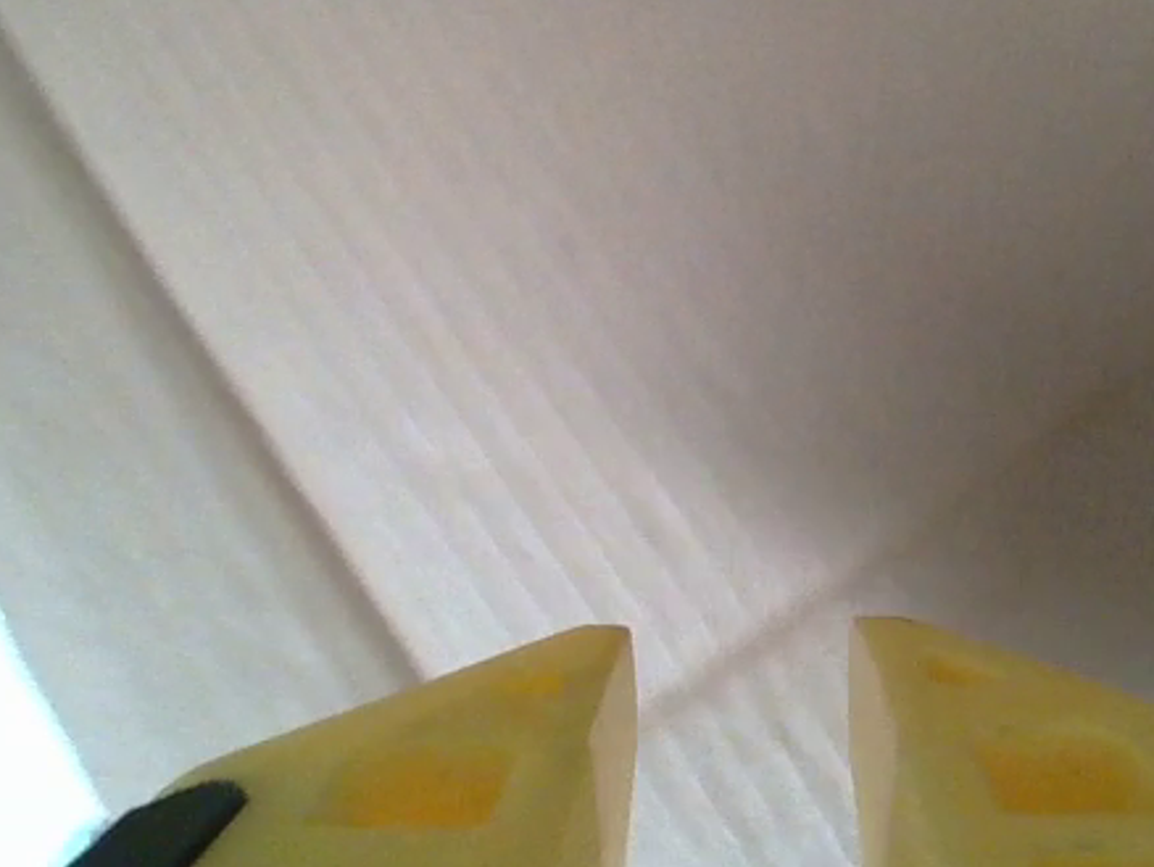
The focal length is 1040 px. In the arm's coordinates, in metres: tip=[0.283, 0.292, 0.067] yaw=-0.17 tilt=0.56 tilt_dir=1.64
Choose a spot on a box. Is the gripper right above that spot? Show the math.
Box: pixel (670, 127)
Going straight down, the gripper lands at: (802, 563)
Gap right in the picture ≈ -0.017 m
Gap up in the picture ≈ 0.064 m
Picture right, in the arm's axes = (cos(yaw), sin(yaw)) = (cos(-0.17), sin(-0.17)) = (0.986, -0.169)
Picture up, in the arm's axes = (-sin(yaw), cos(yaw)) = (0.169, 0.986)
Move = gap right × picture right + gap up × picture up = -0.017 × (0.986, -0.169) + 0.064 × (0.169, 0.986) = (-0.006, 0.066) m
Goal = tip + move = (0.283, 0.292) + (-0.006, 0.066) = (0.277, 0.358) m
Distance to move = √((-0.006)² + 0.066²) = 0.066 m
Lined up (within 0.02 m)? 0.066 ≥ 0.02, so no
